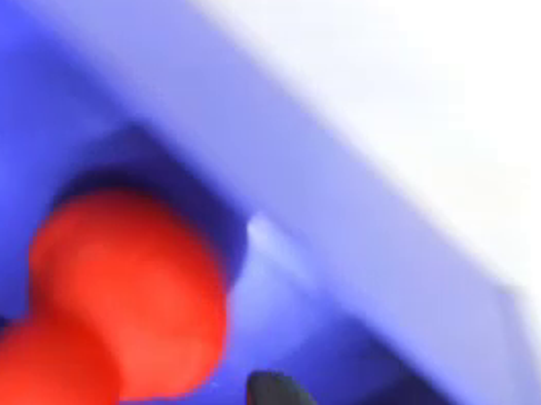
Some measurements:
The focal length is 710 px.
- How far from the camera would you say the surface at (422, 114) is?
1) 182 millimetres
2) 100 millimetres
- 1
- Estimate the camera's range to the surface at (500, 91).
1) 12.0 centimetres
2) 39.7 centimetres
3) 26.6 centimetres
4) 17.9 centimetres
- 4
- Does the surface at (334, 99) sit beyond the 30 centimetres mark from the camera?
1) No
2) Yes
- 1
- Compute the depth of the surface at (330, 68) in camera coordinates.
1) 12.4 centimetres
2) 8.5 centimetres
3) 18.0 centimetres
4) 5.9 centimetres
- 3
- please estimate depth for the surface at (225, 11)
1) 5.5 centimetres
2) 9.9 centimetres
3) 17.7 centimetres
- 3
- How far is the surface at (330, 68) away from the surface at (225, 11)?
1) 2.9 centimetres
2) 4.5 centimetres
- 1
